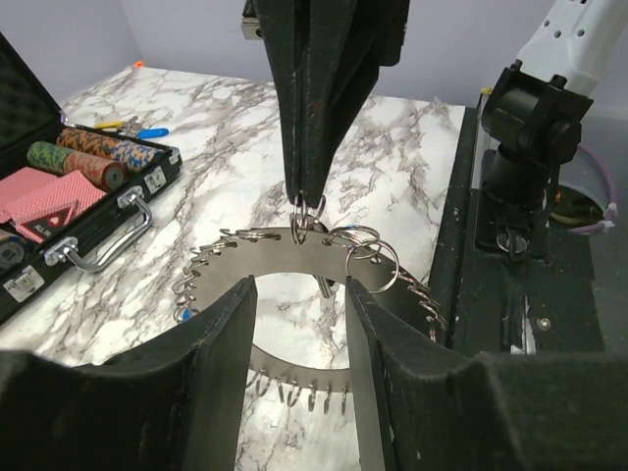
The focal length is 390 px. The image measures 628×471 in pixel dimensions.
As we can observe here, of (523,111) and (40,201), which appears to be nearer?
(523,111)

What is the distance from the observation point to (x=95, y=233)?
0.423m

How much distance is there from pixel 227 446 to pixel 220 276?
93 millimetres

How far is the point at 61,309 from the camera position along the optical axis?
37.0 centimetres

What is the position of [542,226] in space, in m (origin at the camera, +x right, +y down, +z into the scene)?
(0.249, -0.015, 0.421)

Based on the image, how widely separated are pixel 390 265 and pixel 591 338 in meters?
0.272

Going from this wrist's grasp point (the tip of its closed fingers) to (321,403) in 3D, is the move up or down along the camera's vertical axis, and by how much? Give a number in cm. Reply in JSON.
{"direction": "down", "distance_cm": 10.9}

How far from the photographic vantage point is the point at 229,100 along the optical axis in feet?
2.278

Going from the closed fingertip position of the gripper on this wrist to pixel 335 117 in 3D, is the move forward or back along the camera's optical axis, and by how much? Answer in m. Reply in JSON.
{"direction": "forward", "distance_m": 0.021}

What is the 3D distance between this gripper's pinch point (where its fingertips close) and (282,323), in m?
0.213

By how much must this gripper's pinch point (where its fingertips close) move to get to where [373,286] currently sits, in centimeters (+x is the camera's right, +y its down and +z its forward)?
(3.2, 0.2, 2.5)

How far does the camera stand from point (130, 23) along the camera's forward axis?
32.38 inches

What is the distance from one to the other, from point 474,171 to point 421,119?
15.4 centimetres

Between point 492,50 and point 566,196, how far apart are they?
30.4cm

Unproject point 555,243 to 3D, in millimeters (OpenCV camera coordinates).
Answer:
(257, 4, 410)

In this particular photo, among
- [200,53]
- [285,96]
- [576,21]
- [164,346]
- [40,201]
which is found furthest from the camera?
[200,53]

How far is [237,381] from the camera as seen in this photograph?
107 millimetres

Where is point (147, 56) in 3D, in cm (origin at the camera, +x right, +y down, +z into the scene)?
(-38.4, -41.8, 86.5)

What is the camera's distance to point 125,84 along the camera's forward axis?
766 mm

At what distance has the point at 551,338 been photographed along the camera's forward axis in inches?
12.98

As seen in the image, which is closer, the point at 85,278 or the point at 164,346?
the point at 164,346

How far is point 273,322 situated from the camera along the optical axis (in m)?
0.353

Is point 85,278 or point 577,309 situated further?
point 85,278

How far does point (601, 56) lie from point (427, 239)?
22.4 centimetres

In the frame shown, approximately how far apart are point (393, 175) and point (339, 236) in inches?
14.56

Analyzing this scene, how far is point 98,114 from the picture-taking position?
67.4cm

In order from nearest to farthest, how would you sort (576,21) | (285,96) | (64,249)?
(285,96)
(576,21)
(64,249)
